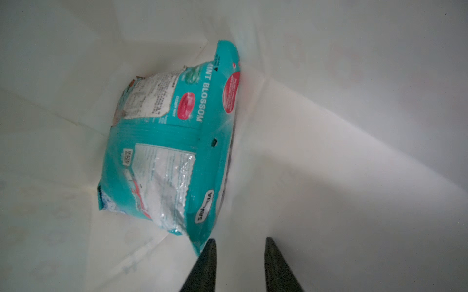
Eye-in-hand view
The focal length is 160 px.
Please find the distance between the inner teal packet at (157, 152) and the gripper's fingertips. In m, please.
0.07 m.

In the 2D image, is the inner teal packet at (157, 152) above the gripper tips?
Yes.

